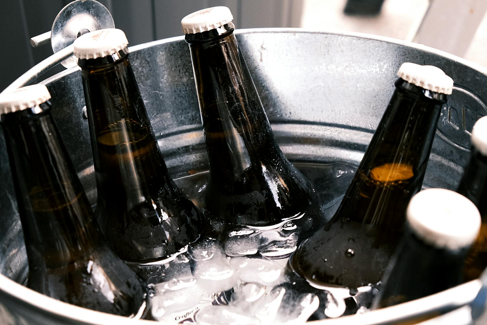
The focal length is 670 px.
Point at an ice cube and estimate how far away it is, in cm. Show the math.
Location: (258, 270)
Edges: (230, 263), (285, 277)
Span in the image = √((285 − 230)² + (277 − 263)²) = 57 px
Real span ≈ 3.3 cm
Depth = focal length × real span ÷ span in the image = 670 × 3.3 ÷ 57 = 38.8 cm
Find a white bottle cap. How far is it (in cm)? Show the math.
Location: (443, 218)
Edges: (409, 205), (478, 232)
Span in the image = √((478 − 409)² + (232 − 205)²) = 74 px
Real span ≈ 3.1 cm
Depth = focal length × real span ÷ span in the image = 670 × 3.1 ÷ 74 = 28.1 cm
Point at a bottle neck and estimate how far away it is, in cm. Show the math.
Location: (121, 130)
Edges: (103, 57), (137, 202)
Span in the image = √((137 − 103)² + (202 − 57)²) = 149 px
Real span ≈ 8.3 cm
Depth = focal length × real span ÷ span in the image = 670 × 8.3 ÷ 149 = 37.3 cm
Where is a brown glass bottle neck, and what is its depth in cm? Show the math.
Location: (230, 108)
Edges: (211, 39), (248, 167)
Span in the image = √((248 − 211)² + (167 − 39)²) = 133 px
Real span ≈ 8.0 cm
Depth = focal length × real span ÷ span in the image = 670 × 8.0 ÷ 133 = 40.3 cm
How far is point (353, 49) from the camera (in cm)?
49.4
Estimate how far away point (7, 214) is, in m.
0.400
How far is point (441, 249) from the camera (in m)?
0.277
